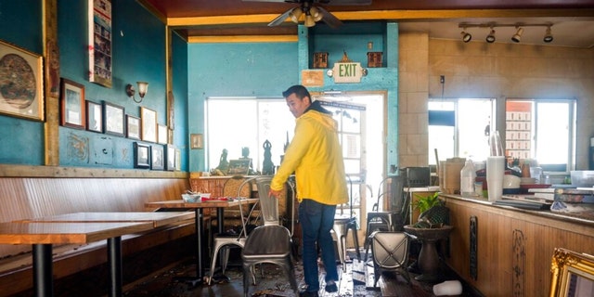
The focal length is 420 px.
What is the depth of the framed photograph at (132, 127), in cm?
523.0
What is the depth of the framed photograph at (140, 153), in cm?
535.9
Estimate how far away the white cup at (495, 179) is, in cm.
311.1
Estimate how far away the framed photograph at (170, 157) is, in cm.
632.0
